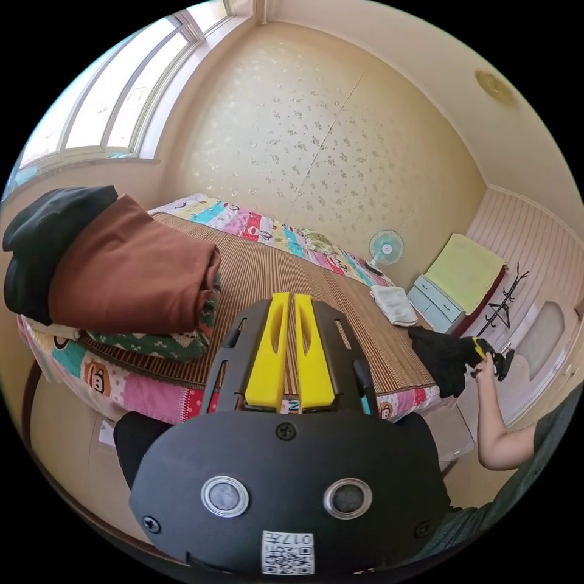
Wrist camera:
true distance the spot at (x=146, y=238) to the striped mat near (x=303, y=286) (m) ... 0.69
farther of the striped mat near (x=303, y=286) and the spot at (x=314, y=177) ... spot at (x=314, y=177)
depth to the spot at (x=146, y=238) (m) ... 0.30
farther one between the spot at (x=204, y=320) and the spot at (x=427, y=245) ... spot at (x=427, y=245)
